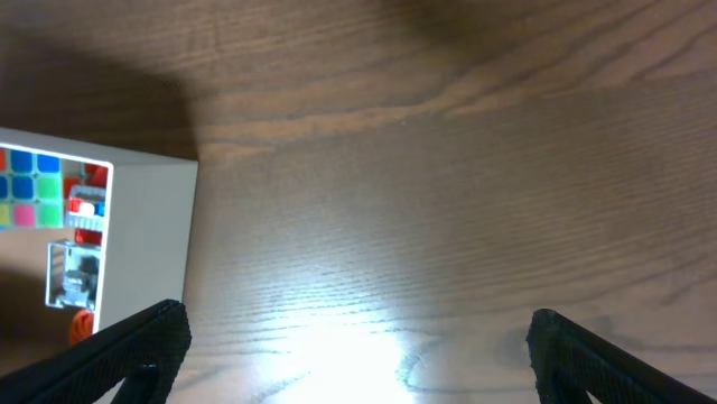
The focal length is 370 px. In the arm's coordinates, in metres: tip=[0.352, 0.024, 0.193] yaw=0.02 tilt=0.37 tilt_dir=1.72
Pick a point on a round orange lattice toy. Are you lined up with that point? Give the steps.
Round orange lattice toy: at (81, 324)
Where the gripper would land: (369, 228)
Offset right in the picture: about -0.241 m
Offset up in the picture: about -0.082 m
Picture right, in the arm's axes = (cos(yaw), sin(yaw)) = (cos(0.02), sin(0.02)) = (1.000, 0.020)
Picture up, in the arm's axes = (-sin(yaw), cos(yaw)) = (-0.020, 1.000)
Move = offset right * picture right + offset up * picture up = -0.241 * (1.000, 0.020) + (-0.082) * (-0.020, 1.000) = (-0.239, -0.087) m
Target = tip + move = (0.352, 0.024) + (-0.239, -0.087) = (0.113, -0.063) m
Distance to move = sqrt((-0.239)^2 + (-0.087)^2) = 0.254 m
Lined up (within 0.02 m)? 0.254 >= 0.02, so no
